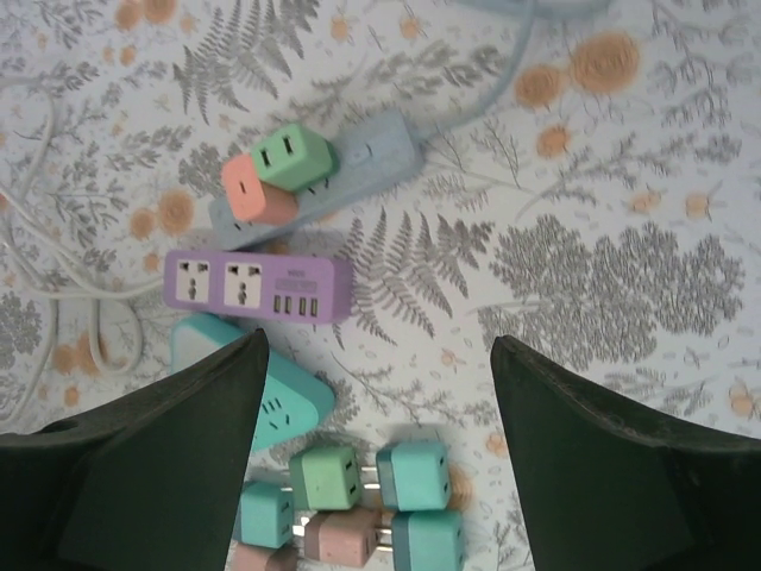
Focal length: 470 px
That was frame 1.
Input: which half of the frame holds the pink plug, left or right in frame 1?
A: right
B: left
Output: B: left
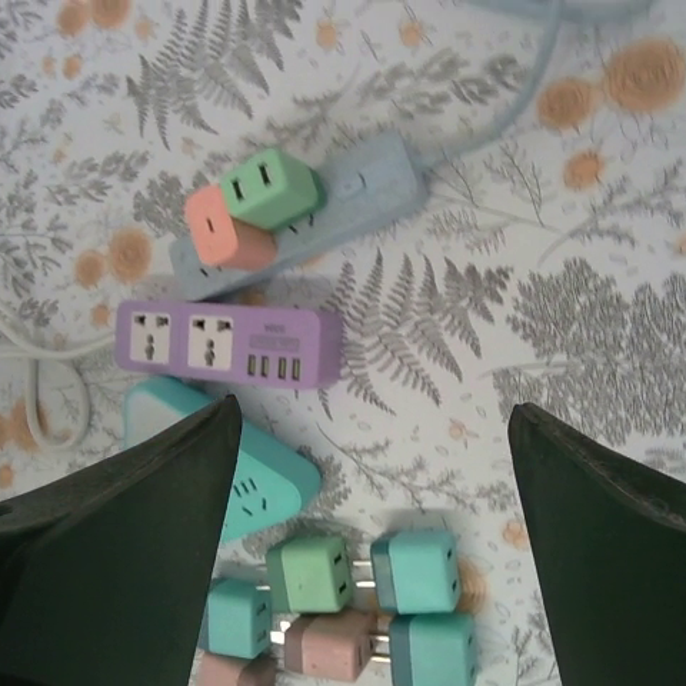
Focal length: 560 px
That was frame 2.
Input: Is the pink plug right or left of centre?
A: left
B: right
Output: A: left
